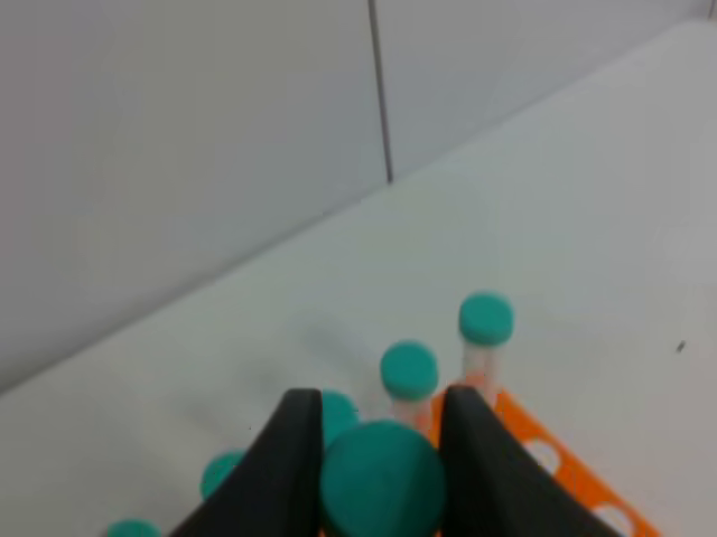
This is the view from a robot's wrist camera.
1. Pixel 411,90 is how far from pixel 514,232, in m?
Approximately 0.129 metres
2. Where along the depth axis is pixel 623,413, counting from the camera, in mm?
Approximately 366 millimetres
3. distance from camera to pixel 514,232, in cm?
Approximately 47.1 centimetres
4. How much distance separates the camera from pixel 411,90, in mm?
Approximately 497 millimetres
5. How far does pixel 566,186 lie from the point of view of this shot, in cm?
Approximately 50.3 centimetres
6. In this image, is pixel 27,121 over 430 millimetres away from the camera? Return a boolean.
False
